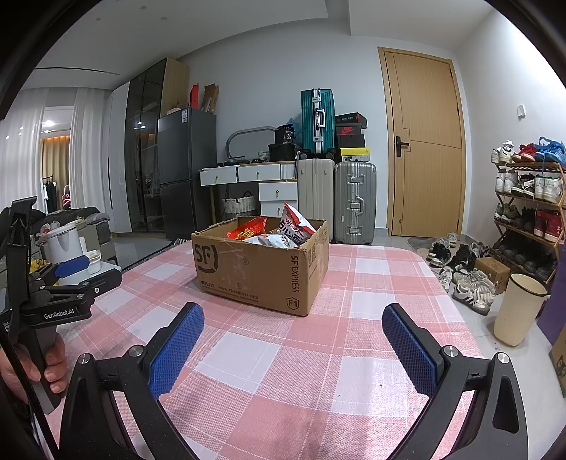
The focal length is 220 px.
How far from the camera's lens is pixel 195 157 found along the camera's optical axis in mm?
2235

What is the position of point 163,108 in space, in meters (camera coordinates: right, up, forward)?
(-1.657, 1.783, 2.058)

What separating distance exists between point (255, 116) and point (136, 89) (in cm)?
206.2

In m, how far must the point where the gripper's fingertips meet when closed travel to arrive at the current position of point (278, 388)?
0.150

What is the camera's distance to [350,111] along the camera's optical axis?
2.243m

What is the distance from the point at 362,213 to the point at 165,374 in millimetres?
2140

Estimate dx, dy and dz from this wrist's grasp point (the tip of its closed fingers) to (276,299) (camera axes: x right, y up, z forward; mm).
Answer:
(-24, -53, 221)

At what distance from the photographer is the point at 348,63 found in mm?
2009

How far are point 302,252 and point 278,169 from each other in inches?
77.81

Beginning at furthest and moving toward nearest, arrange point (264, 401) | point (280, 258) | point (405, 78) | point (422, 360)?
point (405, 78) > point (280, 258) > point (264, 401) > point (422, 360)

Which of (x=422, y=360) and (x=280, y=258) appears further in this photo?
(x=280, y=258)

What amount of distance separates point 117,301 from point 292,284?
0.391 meters

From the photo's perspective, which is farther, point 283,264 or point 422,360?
point 283,264

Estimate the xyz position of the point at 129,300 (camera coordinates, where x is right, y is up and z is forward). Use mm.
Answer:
(-346, -120, 364)

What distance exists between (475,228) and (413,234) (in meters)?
0.934

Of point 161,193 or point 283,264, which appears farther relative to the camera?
point 161,193

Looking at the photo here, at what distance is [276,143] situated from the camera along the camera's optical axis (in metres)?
2.098

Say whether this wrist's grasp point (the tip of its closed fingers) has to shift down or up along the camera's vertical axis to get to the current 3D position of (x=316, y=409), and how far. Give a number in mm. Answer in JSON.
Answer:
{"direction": "down", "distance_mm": 135}

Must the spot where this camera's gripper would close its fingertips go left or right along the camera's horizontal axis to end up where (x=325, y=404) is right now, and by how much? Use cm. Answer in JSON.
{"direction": "right", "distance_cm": 3.6}

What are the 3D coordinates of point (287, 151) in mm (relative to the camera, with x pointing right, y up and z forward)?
(-25, 970, 2098)

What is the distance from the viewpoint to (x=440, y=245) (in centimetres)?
180.3

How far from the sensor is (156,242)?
248.0 cm

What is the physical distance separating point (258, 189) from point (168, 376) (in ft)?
8.042

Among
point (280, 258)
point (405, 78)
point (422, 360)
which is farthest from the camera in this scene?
point (405, 78)

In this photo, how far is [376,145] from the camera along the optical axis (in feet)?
7.623

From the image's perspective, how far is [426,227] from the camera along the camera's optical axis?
8.117ft

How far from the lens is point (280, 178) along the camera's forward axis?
2143mm
